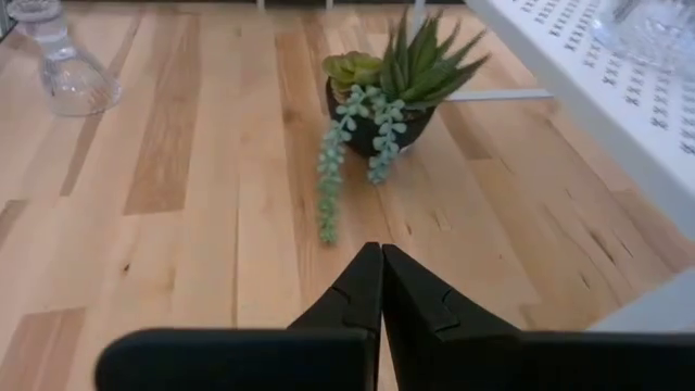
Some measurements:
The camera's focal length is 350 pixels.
Is it the case that pixel (421, 127) is closer to the camera than pixel (315, 284)? Write 1 for yes and 0 for no. Answer: 0
Say the depth of pixel (652, 269). Answer: 28.8 cm
I'd like the distance from the camera to pixel (342, 122). Answer: 29.0 cm
